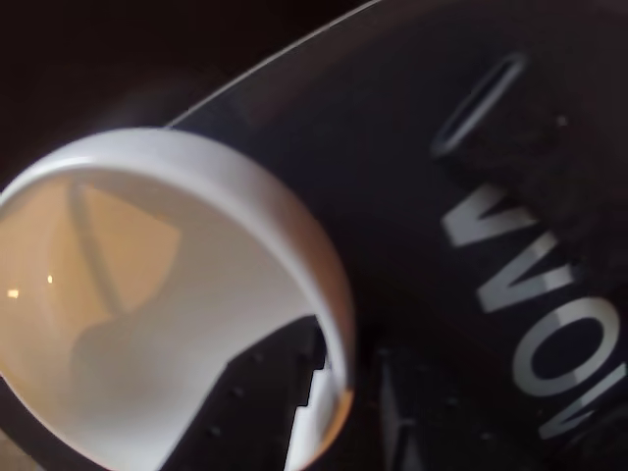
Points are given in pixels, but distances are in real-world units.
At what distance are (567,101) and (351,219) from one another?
0.238 ft

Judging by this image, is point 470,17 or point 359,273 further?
point 359,273

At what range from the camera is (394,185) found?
0.375 ft

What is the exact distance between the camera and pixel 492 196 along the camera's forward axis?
114mm

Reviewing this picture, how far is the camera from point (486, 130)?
105 millimetres

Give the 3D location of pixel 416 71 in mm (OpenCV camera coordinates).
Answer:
(38, -54, 99)

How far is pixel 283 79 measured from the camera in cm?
10.1

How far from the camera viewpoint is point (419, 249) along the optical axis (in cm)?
12.3

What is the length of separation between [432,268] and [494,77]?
6.3 centimetres

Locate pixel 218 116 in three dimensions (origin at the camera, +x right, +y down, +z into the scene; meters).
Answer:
(-0.021, -0.044, 0.106)

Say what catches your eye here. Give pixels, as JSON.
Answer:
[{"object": "small white round dish", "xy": [195, 294]}]

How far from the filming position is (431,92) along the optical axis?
0.102 metres

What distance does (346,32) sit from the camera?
95 millimetres

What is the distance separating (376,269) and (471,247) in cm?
3.4

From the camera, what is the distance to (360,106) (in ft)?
0.341

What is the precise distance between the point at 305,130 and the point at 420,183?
0.042 meters
